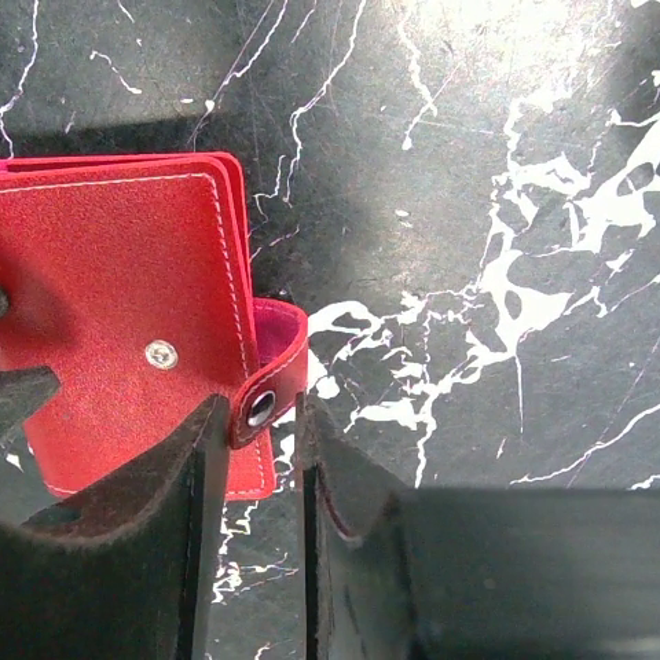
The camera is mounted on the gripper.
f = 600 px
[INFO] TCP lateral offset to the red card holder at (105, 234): 35 millimeters to the left
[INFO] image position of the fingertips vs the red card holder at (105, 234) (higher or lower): lower
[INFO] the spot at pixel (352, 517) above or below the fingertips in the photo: below
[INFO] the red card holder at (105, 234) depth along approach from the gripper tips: 26 millimeters
